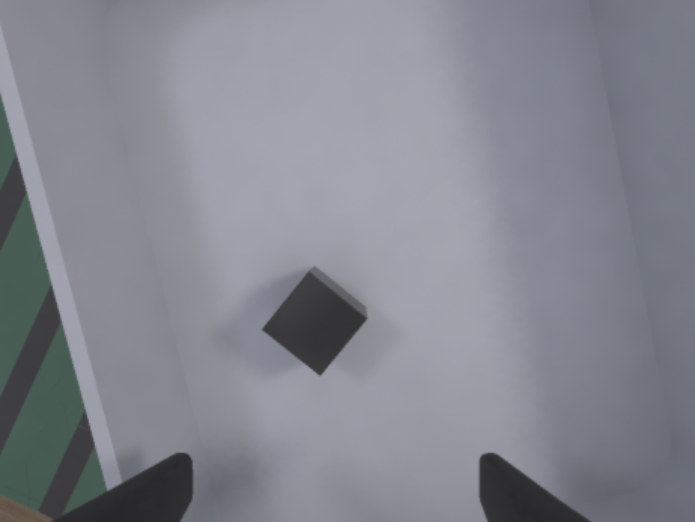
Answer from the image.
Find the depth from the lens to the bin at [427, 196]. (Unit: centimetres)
21.6 centimetres
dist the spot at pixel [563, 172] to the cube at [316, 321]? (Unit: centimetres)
12.7 centimetres
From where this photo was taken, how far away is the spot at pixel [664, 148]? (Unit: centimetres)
18.2 centimetres
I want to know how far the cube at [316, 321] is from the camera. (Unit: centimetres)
19.0 centimetres
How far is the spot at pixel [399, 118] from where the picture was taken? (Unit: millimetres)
214 millimetres
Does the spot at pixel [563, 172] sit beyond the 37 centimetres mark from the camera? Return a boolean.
false
